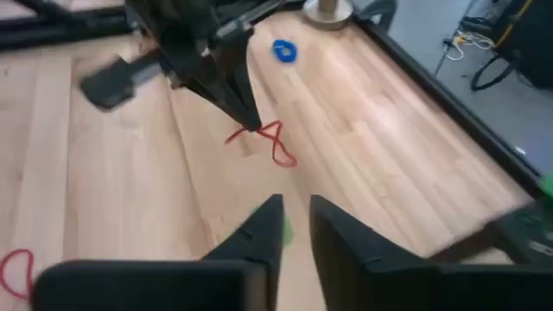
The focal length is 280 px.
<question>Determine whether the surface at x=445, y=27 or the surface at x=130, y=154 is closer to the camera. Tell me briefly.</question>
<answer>Should be the surface at x=130, y=154.</answer>
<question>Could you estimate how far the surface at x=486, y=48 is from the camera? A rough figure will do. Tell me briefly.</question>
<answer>I'd estimate 82 inches.</answer>
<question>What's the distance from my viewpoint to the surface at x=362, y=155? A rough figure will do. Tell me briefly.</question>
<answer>Estimated at 15 inches.</answer>
